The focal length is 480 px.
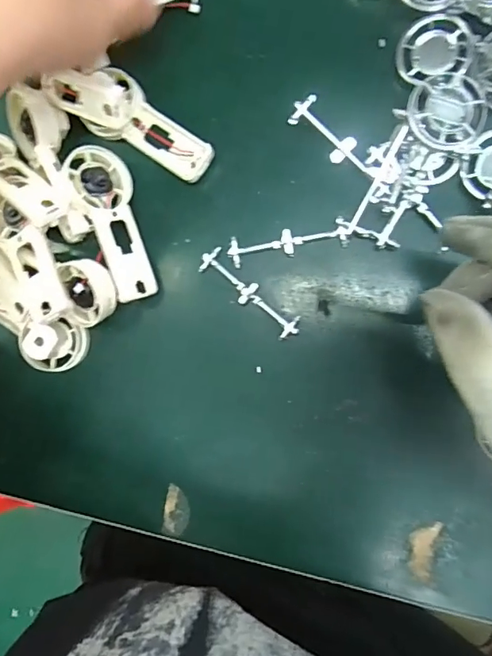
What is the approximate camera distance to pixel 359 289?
11.06 inches

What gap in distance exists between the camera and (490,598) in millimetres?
261

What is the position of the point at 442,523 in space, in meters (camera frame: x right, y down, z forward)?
(0.111, 0.111, 0.273)

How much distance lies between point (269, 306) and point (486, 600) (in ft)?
0.66

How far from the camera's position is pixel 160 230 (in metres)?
0.30

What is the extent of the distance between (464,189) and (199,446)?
21.1 centimetres

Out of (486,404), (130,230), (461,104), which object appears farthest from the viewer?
(130,230)

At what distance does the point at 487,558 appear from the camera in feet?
0.87

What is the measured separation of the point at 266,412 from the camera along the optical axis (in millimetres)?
288

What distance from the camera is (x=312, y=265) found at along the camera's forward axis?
283mm

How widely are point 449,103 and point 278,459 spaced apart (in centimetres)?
21.5

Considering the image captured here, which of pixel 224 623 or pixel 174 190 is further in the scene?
pixel 174 190

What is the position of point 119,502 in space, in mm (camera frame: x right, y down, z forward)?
(-80, 110, 306)

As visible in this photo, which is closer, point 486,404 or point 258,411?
point 486,404

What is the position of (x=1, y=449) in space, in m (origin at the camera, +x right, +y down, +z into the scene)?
(-0.162, 0.081, 0.322)

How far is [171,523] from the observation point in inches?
11.79

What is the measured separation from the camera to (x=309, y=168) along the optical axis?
289 mm

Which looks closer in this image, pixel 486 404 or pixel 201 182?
pixel 486 404

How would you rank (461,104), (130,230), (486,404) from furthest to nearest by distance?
(130,230) > (461,104) > (486,404)

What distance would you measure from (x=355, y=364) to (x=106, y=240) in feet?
0.53

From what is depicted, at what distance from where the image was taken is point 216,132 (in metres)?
0.30

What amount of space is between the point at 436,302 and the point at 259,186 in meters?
0.14

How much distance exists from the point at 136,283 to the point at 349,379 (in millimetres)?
137
